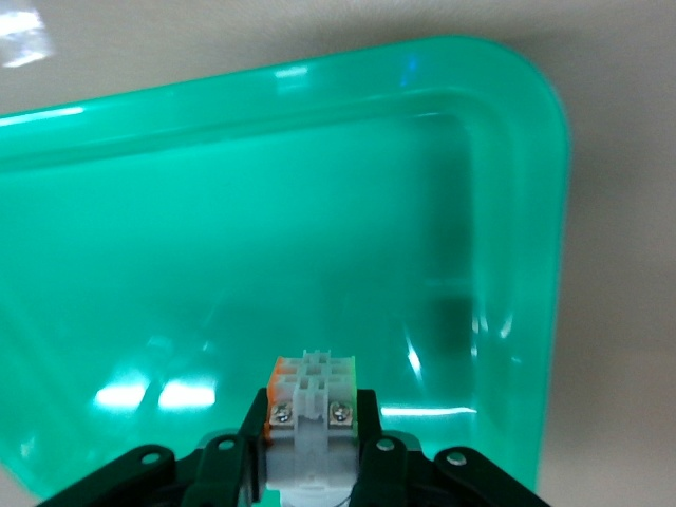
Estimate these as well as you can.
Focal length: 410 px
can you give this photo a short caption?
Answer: a gripper holding a pale, screw-fitted plastic part above a glossy green tray.
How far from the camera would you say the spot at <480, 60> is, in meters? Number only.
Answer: 0.134
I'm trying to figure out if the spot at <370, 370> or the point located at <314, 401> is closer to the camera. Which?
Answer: point located at <314, 401>
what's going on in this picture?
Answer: a black gripper is holding a whitish plastic piece with two screws over a shiny green tray on a pale surface.
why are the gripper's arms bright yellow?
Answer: they're not yellow, the gripper's arms are black.
